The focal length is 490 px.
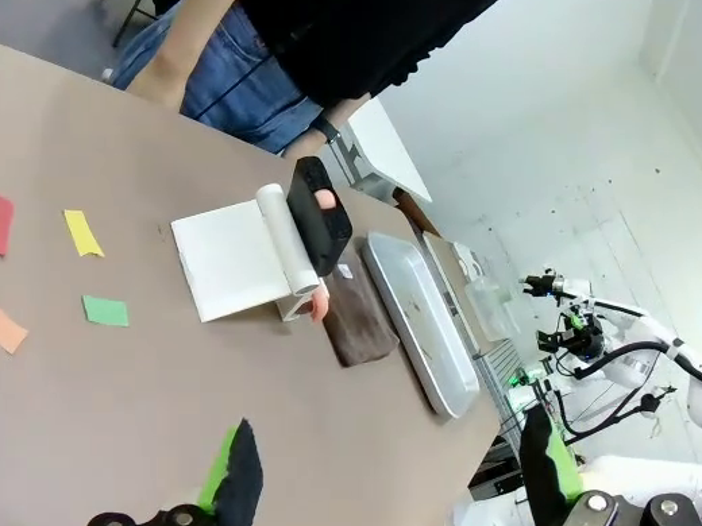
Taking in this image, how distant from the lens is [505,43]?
111.92 inches

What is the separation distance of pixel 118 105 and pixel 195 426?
32.7cm

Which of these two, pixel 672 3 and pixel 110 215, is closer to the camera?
pixel 110 215

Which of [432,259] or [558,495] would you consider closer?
[558,495]

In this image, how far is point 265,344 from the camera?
481mm

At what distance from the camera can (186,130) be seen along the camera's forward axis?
21.40 inches

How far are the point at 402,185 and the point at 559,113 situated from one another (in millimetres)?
2825

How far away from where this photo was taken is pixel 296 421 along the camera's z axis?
18.15 inches

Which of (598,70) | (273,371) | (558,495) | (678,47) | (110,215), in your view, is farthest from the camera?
(598,70)

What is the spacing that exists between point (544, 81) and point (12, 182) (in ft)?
12.102

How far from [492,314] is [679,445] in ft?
7.121

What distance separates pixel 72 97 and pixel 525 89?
3.562 metres

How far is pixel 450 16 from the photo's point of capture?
688mm

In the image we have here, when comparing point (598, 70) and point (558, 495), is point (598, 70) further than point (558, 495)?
Yes

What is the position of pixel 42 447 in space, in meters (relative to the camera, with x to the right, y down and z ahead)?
(-0.180, 0.107, 0.233)

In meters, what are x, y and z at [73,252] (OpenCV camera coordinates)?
(-0.205, -0.008, 0.323)

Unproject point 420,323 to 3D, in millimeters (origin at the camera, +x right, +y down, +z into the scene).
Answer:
(134, 115, 932)

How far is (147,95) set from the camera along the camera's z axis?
0.626m

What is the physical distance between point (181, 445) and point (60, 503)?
0.113 metres

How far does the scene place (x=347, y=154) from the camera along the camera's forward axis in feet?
4.282

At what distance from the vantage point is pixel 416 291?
3.316 ft

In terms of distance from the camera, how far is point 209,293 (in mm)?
422

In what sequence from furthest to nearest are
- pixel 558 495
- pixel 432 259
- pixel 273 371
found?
pixel 432 259 > pixel 273 371 > pixel 558 495
